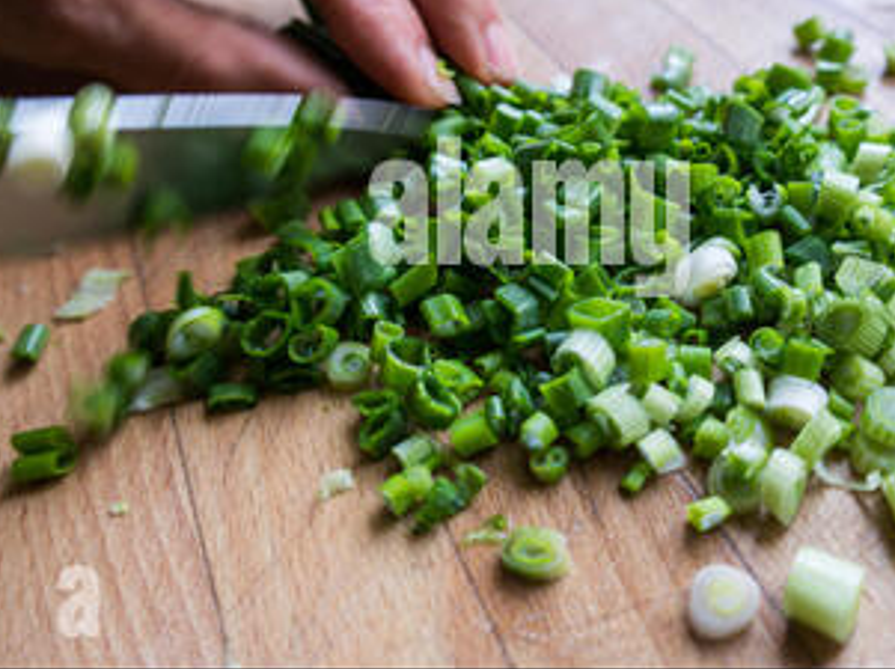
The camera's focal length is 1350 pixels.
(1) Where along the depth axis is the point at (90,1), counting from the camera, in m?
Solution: 0.291 m
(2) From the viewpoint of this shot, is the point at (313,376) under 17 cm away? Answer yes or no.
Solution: no
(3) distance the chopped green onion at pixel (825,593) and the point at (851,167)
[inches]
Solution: 3.9 in
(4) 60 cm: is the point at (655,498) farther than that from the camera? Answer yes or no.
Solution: no
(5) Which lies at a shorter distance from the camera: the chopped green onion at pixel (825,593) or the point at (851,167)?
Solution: the chopped green onion at pixel (825,593)
